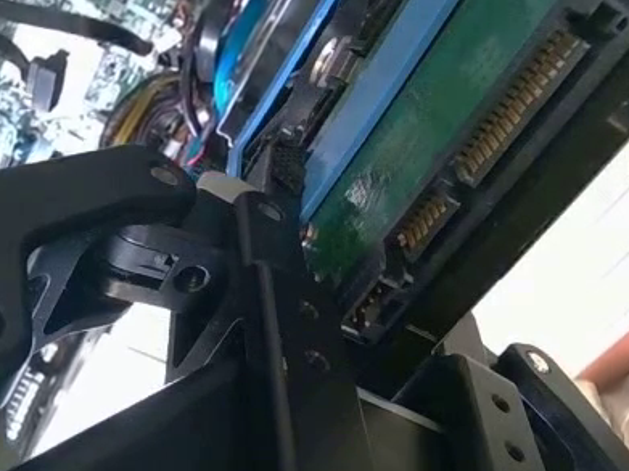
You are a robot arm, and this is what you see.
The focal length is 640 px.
Q: Give me the range from the camera to point (271, 32). Answer in a sentence.
A: The range from the camera to point (271, 32) is 0.221 m.
Q: If you measured from the camera, would point (491, 58) or point (312, 217) be closer? Answer in a sentence.
A: Of the two, point (491, 58) and point (312, 217), the one nearest the camera is point (491, 58).
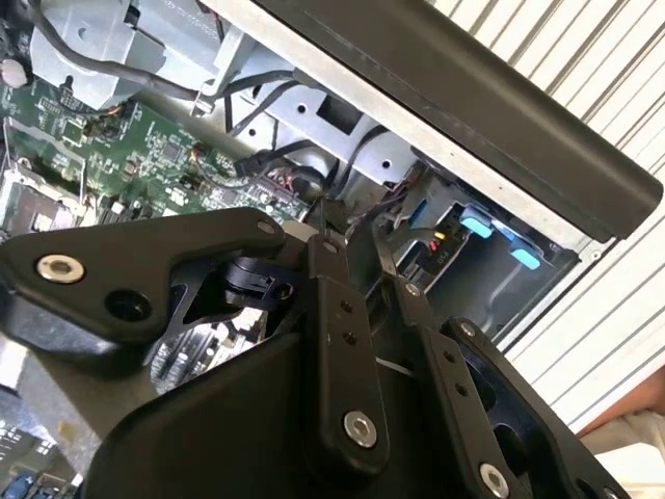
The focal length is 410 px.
Q: Give me the range from the camera to point (196, 391). Answer in a sentence.
A: The range from the camera to point (196, 391) is 0.064 m.
Q: If you measured from the camera, would point (59, 33) or point (443, 342) be closer? Answer in a sentence.
A: Of the two, point (59, 33) and point (443, 342), the one nearest the camera is point (443, 342).
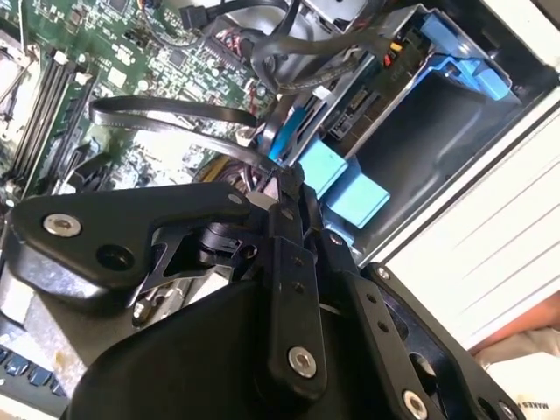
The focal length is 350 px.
Q: Give me the range from the camera to point (346, 223). Answer in a sentence.
A: The range from the camera to point (346, 223) is 0.196 m.
Q: If you measured from the camera, would point (430, 115) or point (269, 304) be closer? Answer in a sentence.
A: Of the two, point (430, 115) and point (269, 304), the one nearest the camera is point (269, 304).
